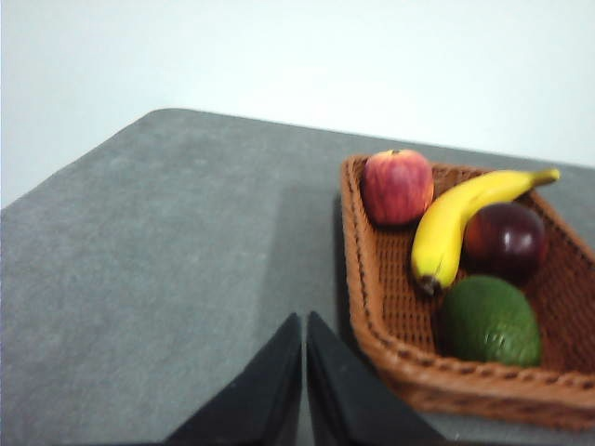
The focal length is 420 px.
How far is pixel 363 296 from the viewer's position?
0.26 metres

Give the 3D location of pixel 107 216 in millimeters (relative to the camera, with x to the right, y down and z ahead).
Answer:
(-186, -6, 400)

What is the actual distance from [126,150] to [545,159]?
67.1cm

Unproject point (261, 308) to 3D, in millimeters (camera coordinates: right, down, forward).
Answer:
(-32, 64, 316)

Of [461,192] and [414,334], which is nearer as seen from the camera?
[414,334]

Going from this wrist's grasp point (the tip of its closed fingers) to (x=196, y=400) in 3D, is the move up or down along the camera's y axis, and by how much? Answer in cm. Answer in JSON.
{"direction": "down", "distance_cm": 7.3}

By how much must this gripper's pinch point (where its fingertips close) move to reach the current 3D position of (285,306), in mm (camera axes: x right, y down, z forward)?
(-15, 34, 200)

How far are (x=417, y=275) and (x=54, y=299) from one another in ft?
0.87

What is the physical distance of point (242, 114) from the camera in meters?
0.73

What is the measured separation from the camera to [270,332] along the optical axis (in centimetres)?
29.7

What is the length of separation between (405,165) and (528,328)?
0.19 m

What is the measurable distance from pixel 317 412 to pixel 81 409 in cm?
18.6

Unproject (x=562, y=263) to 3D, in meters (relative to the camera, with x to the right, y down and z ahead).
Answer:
(0.208, 0.032, 0.342)

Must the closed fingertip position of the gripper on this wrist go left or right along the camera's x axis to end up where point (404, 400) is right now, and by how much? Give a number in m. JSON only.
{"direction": "right", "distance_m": 0.059}

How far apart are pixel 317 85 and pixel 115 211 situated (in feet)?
1.34

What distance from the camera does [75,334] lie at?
0.901 feet

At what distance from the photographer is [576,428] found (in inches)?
10.13

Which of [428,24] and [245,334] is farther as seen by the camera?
[428,24]

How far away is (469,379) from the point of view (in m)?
0.21

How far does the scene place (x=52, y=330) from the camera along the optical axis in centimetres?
27.5

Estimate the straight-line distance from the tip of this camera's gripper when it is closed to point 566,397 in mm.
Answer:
163

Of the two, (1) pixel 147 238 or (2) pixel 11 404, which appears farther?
(1) pixel 147 238

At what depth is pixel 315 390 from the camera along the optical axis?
0.10 m

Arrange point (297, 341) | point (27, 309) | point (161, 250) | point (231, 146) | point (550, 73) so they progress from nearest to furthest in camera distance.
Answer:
1. point (297, 341)
2. point (27, 309)
3. point (161, 250)
4. point (231, 146)
5. point (550, 73)

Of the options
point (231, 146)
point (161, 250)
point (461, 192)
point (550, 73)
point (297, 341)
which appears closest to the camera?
point (297, 341)

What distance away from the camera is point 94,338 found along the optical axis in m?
0.27

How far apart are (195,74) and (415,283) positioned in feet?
1.73
